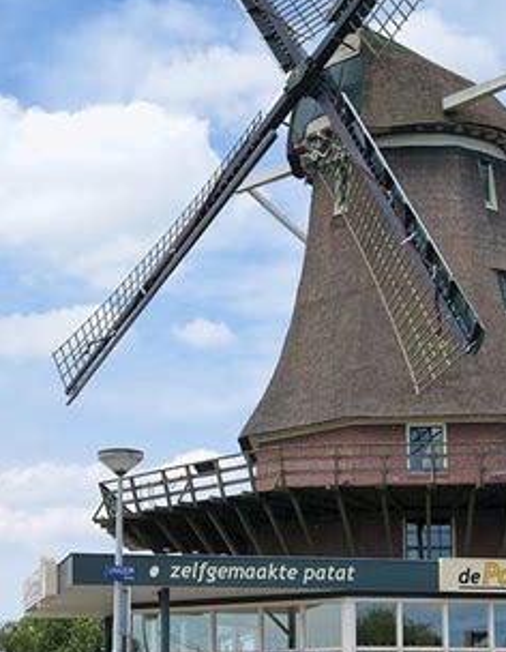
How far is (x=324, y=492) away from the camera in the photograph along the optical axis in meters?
27.8

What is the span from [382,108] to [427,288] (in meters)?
4.00

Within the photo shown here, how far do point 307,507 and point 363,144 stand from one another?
21.1 ft

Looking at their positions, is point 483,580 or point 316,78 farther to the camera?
point 316,78

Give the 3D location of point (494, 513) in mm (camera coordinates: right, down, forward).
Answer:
(3903, 3031, 28545)

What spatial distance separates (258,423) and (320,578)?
7326 mm

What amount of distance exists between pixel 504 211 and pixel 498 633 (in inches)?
378

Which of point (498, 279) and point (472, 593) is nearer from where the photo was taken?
point (472, 593)

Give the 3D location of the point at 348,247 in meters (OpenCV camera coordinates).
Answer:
(1.73, -1.42, 31.77)

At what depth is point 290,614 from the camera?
2566cm

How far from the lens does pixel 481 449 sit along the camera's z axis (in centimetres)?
2878

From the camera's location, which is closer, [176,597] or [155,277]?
[176,597]

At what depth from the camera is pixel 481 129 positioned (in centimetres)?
3148

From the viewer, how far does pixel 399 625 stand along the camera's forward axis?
24.8m

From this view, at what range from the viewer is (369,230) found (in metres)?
30.9

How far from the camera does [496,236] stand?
3177 centimetres

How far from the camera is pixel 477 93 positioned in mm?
30610

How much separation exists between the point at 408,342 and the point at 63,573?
7.71m

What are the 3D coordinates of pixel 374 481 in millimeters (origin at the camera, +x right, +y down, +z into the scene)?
(1973, 2528, 28688)

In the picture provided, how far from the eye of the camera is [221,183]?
33099mm

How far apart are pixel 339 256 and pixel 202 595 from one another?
8221 mm
